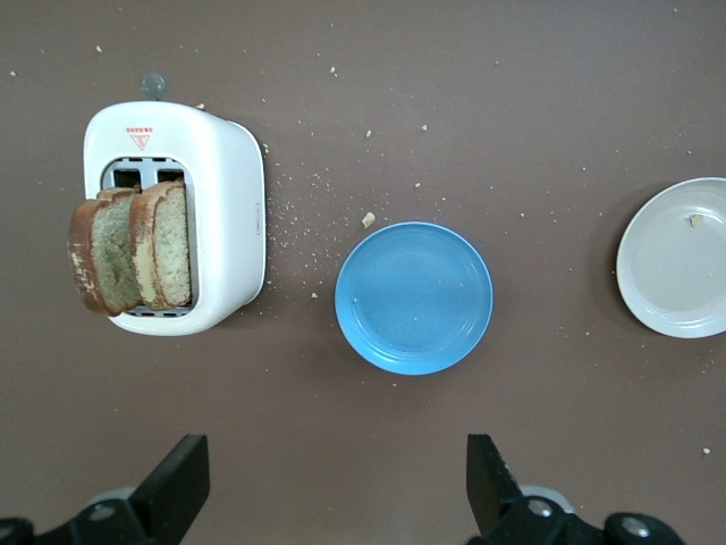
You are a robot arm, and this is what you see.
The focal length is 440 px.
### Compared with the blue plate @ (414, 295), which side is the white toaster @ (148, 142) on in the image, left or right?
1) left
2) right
1

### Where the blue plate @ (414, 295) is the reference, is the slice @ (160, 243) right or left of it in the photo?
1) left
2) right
1

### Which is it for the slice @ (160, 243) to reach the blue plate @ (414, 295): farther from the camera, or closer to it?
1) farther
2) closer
1

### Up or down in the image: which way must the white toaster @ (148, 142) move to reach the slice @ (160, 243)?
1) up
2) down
2

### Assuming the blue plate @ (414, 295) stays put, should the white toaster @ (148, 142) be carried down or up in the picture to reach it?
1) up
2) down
2

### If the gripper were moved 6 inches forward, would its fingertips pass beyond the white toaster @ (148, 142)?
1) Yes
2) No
2

